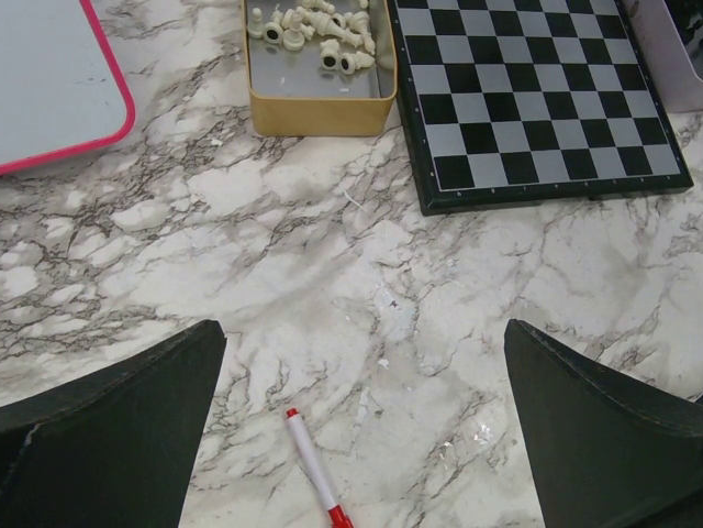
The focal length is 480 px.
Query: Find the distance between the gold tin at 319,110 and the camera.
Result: Roughly 0.379 m
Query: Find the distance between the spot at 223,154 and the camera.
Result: Roughly 0.395 m
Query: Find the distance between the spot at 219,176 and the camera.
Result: Roughly 0.389 m
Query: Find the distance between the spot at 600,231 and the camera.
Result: Roughly 0.428 m
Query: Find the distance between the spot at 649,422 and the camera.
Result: Roughly 0.068 m
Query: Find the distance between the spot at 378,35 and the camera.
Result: Roughly 0.436 m
